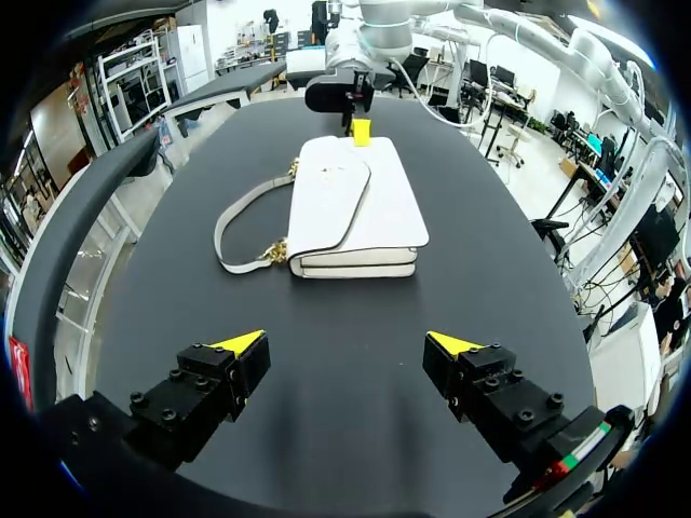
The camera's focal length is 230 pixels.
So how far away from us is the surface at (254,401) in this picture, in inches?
6.5
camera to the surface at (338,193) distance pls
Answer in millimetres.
235
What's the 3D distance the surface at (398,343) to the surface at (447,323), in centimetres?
5.9
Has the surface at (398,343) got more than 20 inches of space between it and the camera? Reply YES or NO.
NO
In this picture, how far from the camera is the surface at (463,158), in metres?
0.429
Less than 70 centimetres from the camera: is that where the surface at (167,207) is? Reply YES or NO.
YES
